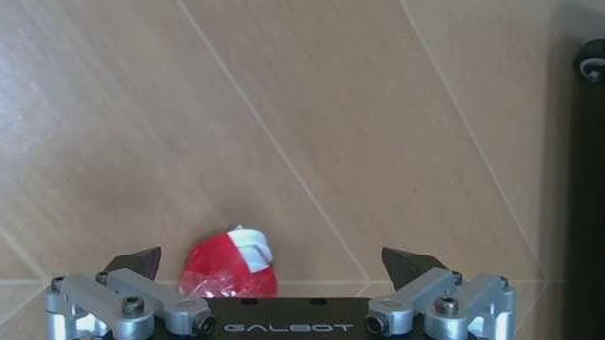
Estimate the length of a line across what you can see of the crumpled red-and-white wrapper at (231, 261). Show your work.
Physical span ≈ 4.6 cm
Edge pixels: (185, 262), (272, 261)
Span in the image = √((272 - 185)² + (262 - 261)²) = 87 px
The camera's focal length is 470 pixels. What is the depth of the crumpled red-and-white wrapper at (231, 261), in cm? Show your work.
Distance = focal length × physical span / span in the image = 470 × 4.6 / 87 = 24.9 cm
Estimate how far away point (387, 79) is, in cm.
33.0
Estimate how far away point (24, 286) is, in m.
0.230
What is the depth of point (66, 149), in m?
0.238
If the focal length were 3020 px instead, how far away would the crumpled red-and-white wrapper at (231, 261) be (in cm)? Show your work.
Distance = focal length × physical span / span in the image = 3020 × 4.6 / 87 = 159.7 cm
